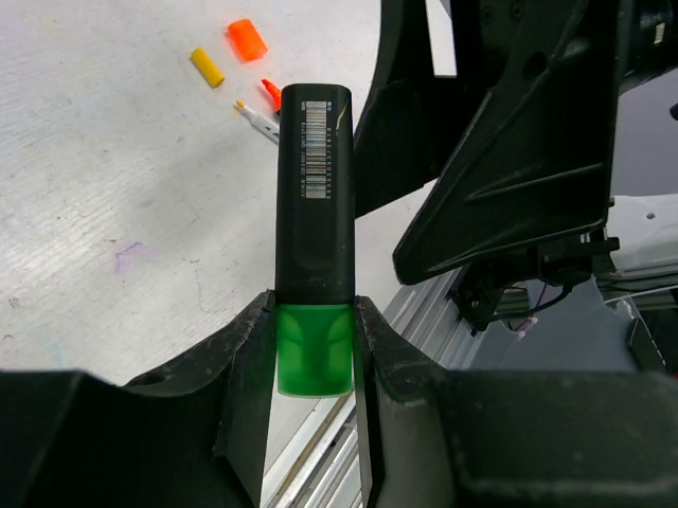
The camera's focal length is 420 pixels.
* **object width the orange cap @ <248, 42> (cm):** 2.5
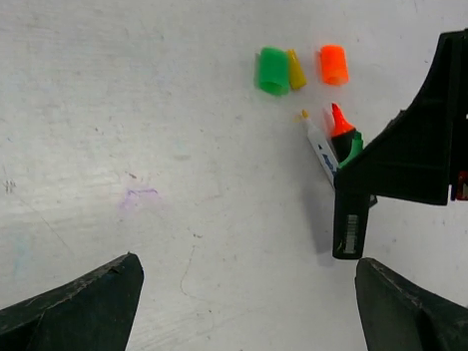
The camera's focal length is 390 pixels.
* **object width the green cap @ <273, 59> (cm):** 2.5
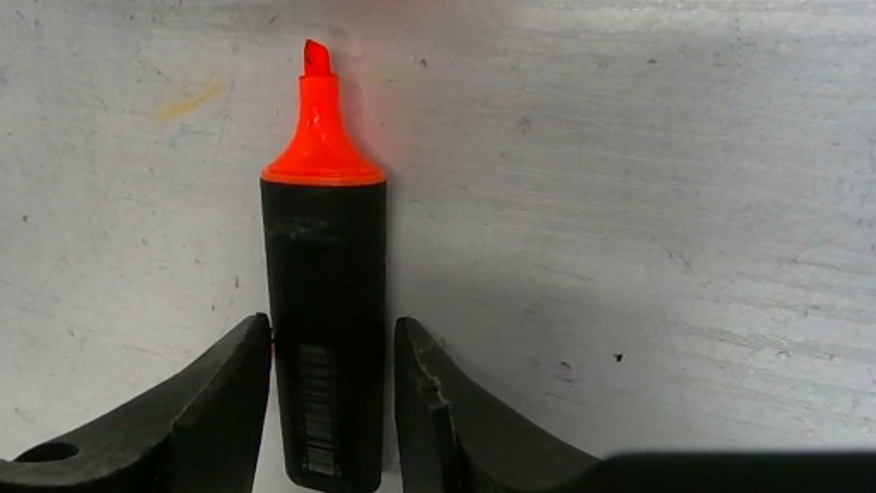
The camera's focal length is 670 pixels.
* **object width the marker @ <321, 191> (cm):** 2.5
